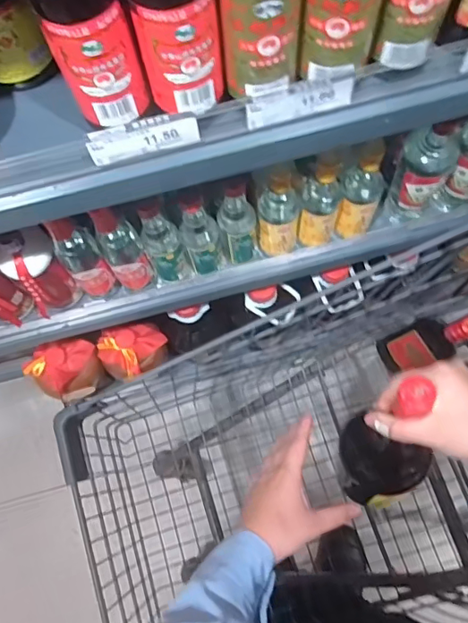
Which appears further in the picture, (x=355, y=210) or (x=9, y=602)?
(x=9, y=602)

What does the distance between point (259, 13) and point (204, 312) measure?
621 mm

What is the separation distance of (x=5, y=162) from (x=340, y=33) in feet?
1.083

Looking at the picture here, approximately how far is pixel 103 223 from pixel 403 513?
62.1 centimetres

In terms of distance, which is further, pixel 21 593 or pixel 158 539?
pixel 21 593

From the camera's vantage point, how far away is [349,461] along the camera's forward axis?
512 millimetres

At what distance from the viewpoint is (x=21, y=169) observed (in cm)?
52.1

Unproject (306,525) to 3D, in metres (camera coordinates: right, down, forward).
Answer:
(0.067, 0.198, 0.466)

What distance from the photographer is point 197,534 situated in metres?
0.772

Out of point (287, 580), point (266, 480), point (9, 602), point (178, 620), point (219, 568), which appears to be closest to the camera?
point (178, 620)

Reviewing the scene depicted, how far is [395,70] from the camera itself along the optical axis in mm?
489

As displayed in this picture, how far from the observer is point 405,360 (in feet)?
2.610

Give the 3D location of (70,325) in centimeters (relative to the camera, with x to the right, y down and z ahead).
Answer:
(-25.7, 2.3, 80.8)

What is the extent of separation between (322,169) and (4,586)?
113.0 cm

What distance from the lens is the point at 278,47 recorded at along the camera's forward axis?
42.8 centimetres

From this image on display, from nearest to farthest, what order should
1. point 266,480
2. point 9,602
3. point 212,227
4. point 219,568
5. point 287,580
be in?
point 219,568, point 266,480, point 212,227, point 287,580, point 9,602

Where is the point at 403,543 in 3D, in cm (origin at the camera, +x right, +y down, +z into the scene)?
(26.4, 36.4, 78.3)

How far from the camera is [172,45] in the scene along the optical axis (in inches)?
16.00

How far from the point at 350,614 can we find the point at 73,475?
42.4cm

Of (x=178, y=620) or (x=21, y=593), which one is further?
(x=21, y=593)

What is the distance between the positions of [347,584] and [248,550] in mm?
411

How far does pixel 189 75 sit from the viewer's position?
17.12 inches

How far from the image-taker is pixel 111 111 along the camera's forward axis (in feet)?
1.517
